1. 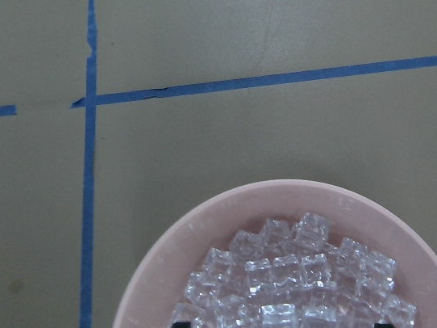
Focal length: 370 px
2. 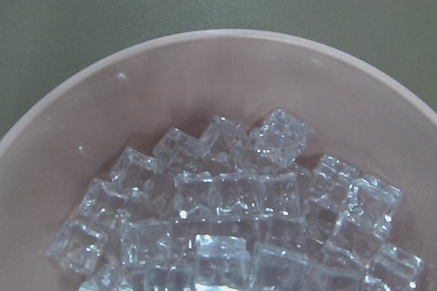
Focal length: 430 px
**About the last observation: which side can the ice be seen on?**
left

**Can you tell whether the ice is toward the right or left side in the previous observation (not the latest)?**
right

